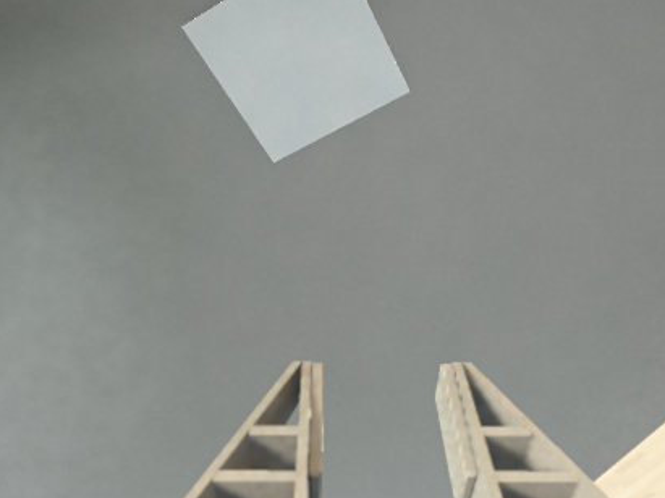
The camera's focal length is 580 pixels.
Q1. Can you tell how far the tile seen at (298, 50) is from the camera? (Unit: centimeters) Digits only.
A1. 30.9

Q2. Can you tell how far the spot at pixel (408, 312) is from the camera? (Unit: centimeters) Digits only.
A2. 42.0

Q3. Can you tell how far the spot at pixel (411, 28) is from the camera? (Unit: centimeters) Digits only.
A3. 30.6

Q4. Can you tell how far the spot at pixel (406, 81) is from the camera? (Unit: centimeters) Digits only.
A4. 32.2

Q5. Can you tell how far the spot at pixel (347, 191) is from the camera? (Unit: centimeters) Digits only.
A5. 36.1

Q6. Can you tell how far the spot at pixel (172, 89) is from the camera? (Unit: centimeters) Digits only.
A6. 32.1

